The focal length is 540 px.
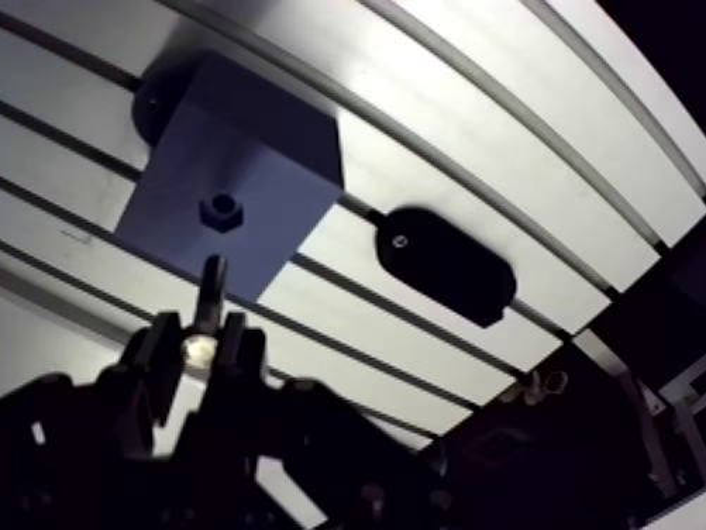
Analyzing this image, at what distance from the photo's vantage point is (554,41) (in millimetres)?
247

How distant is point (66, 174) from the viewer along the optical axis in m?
0.28

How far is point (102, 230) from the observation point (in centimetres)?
31.0

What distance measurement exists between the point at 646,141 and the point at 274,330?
0.890ft

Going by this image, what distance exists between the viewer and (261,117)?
0.22 metres

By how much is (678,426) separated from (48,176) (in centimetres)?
281.8

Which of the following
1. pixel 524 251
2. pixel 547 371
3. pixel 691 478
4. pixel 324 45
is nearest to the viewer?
pixel 324 45

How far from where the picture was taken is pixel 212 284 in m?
0.18

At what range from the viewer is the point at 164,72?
0.799ft

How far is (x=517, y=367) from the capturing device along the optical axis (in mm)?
402

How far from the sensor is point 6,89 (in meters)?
0.24

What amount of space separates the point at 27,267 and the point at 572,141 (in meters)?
0.35

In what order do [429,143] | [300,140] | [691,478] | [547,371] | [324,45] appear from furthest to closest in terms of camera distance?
1. [691,478]
2. [547,371]
3. [429,143]
4. [324,45]
5. [300,140]

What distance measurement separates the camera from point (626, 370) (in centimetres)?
198.6

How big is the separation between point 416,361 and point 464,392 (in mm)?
60

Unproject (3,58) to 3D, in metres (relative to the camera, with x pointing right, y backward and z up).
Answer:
(-0.183, -0.228, 0.113)

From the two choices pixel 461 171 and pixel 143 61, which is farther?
pixel 461 171

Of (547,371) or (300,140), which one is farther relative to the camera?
(547,371)

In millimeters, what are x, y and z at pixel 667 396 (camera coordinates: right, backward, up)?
(1486, -2166, -596)

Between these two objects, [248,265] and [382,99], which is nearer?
[248,265]

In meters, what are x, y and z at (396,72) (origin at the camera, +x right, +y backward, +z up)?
(0.023, -0.256, 0.095)

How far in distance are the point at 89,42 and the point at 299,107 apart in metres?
0.11

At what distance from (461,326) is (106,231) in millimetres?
244
